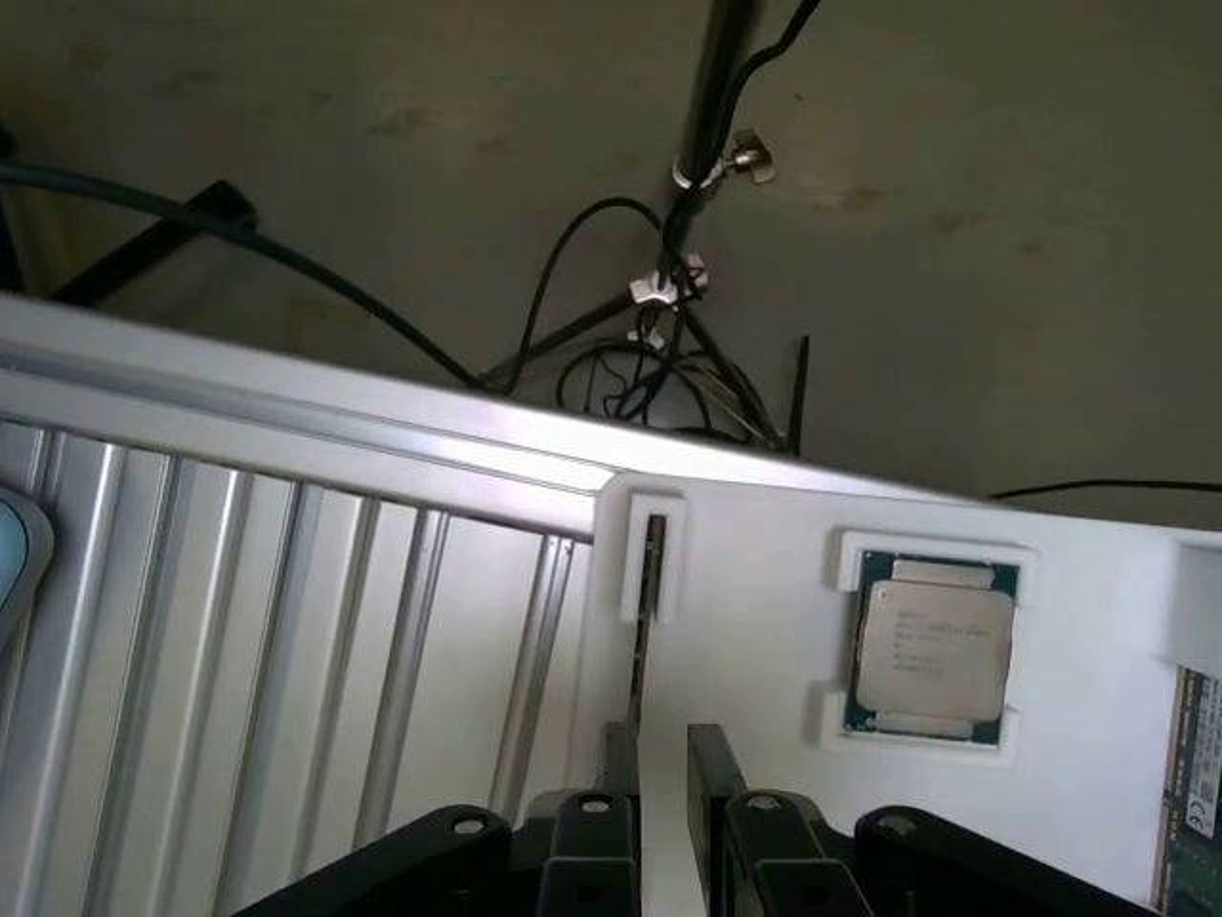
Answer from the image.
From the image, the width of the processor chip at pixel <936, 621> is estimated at 4.3 cm.
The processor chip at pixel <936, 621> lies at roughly 21.2 cm from the camera.
